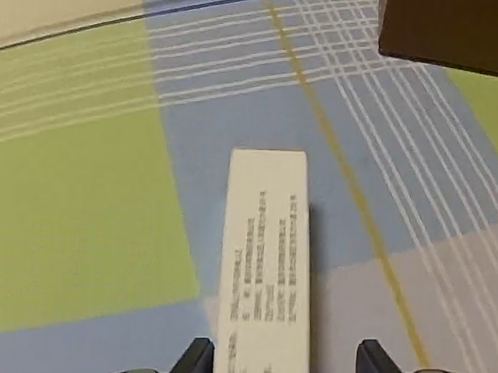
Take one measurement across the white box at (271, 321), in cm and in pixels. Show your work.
True size ≈ 2.6 cm
Edge pixels: (217, 320), (310, 323)
Size in pixels = √((310 − 217)² + (323 − 320)²) = 93 px
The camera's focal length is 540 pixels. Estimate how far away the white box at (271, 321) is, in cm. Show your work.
Distance from the camera = focal length × true size ÷ size in pixels = 540 × 2.6 ÷ 93 = 15.1 cm
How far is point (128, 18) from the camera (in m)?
0.276
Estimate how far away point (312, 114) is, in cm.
24.5
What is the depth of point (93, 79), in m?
0.251
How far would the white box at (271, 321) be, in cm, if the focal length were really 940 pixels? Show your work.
Distance from the camera = focal length × true size ÷ size in pixels = 940 × 2.6 ÷ 93 = 26.3 cm
